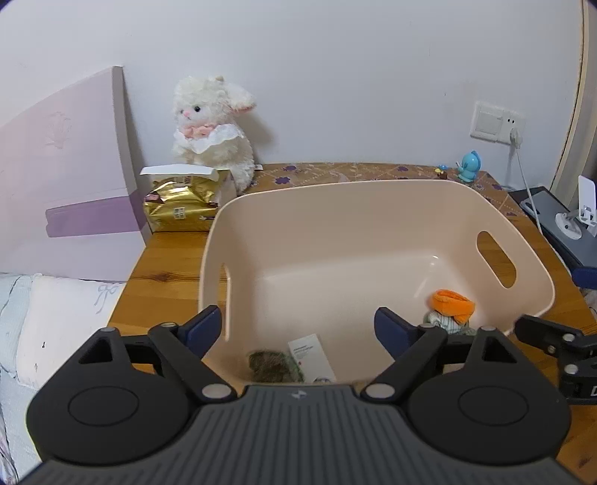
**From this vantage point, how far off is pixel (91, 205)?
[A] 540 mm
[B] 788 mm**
A

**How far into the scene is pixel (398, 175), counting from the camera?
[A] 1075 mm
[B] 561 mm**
B

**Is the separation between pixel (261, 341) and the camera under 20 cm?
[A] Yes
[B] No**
B

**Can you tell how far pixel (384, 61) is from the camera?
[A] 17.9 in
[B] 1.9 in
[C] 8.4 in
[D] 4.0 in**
A

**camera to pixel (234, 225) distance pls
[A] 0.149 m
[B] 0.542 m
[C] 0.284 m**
C

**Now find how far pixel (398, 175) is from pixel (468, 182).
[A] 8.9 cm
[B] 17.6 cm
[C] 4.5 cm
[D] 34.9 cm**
B

